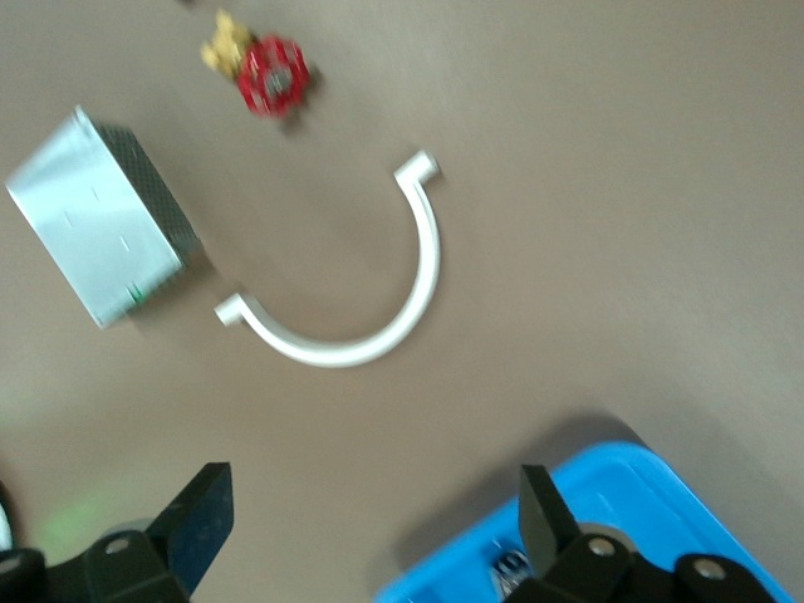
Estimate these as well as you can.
1. If you kept only the pixel columns with index above width / 2, would the white bracket still be visible?
Options: no | yes
no
2. To drag the white bracket away from the centre of the photo, which way should it be pulled, left or right?
Options: left | right
left
